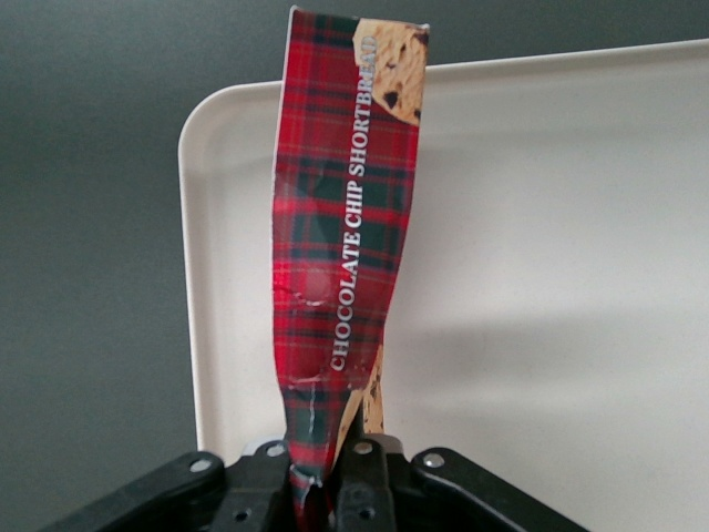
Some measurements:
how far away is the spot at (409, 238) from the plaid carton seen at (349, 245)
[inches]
Roughly 5.1 inches.

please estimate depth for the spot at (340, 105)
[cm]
Roughly 10.4 centimeters.

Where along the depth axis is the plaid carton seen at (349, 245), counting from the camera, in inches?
Roughly 4.1 inches.

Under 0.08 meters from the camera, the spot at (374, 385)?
No.

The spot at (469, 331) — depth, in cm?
Roughly 22.2 centimeters.

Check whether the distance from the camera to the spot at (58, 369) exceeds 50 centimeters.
No.

